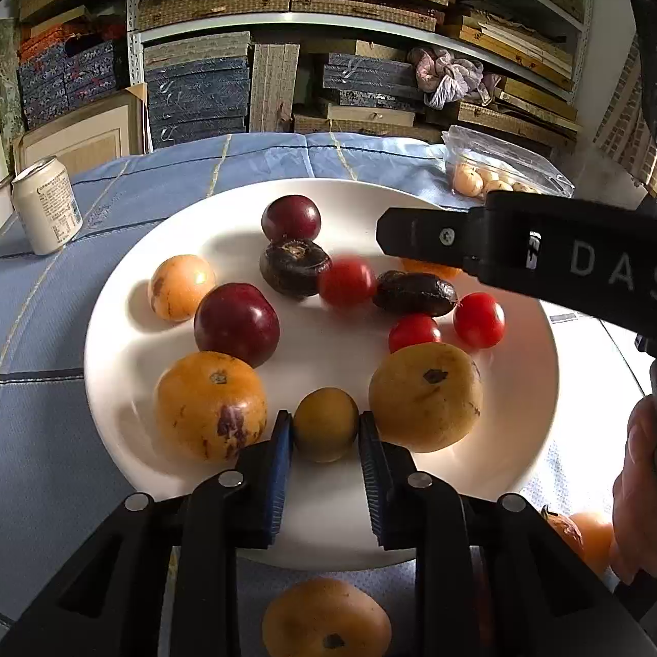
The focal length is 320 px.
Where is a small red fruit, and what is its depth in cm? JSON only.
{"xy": [348, 281], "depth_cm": 15.3}
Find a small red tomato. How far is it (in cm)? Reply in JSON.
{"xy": [479, 325], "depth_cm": 15.5}
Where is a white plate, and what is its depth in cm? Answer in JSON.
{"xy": [325, 530], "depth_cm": 9.8}
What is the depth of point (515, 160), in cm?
30.9
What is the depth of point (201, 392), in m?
0.10
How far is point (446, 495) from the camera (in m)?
0.07
